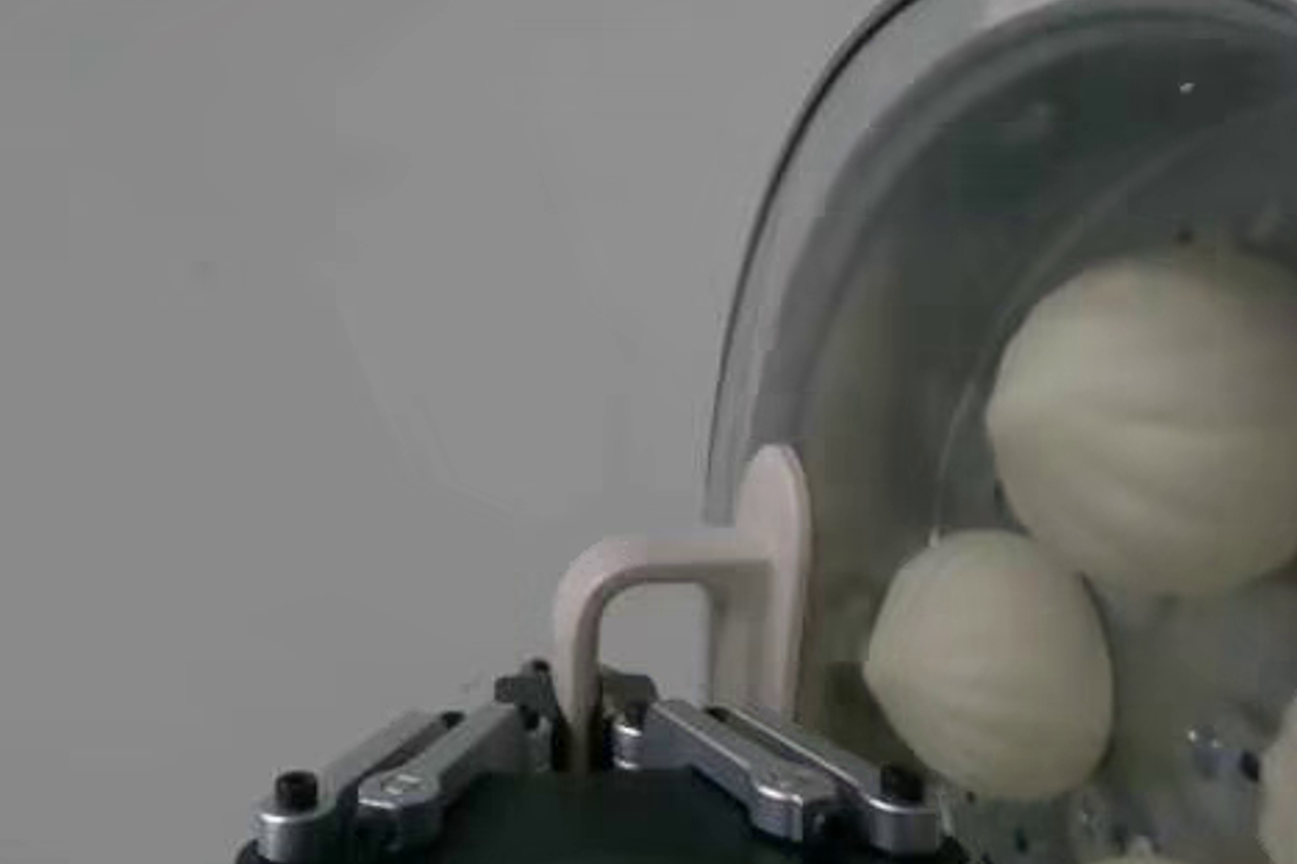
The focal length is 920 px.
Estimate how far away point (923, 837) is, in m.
0.154
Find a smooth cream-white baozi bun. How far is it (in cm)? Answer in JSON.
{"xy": [987, 654], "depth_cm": 25.5}
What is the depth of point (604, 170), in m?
0.481
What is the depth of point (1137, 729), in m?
0.245
